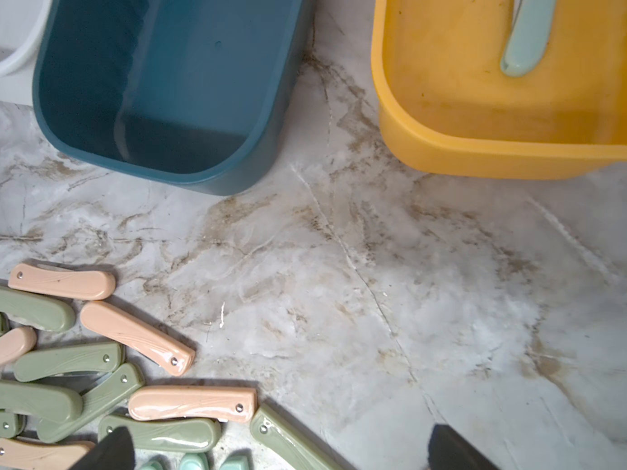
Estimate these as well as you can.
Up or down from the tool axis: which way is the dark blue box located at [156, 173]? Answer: up
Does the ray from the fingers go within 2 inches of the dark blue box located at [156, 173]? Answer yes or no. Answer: no
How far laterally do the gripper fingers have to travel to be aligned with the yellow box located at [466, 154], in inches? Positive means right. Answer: 3.5
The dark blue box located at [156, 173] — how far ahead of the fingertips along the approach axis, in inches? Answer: 4.5
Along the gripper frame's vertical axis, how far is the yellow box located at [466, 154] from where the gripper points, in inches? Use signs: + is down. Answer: -2.7
